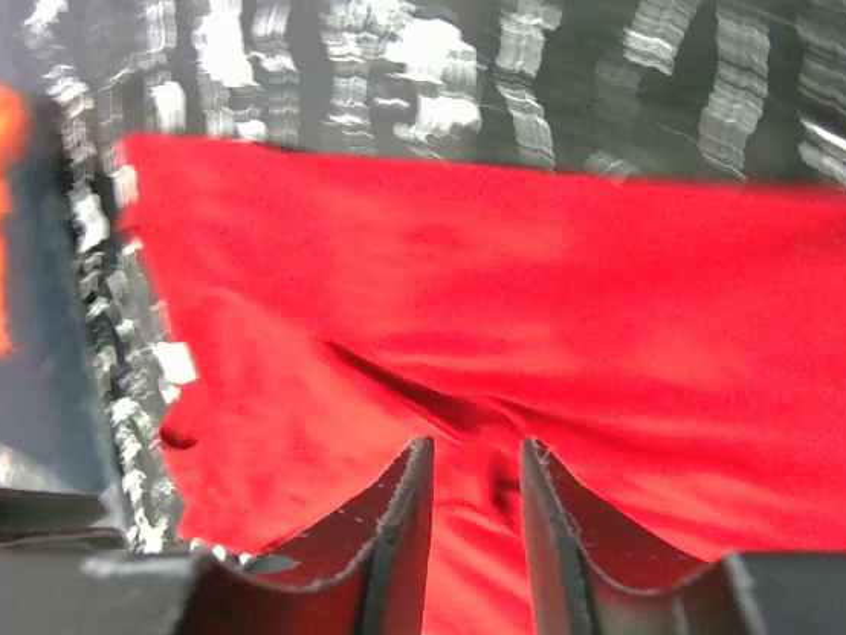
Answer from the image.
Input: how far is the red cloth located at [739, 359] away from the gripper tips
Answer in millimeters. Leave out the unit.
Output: 104
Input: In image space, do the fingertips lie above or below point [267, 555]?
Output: above
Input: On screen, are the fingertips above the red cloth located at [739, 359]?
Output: no
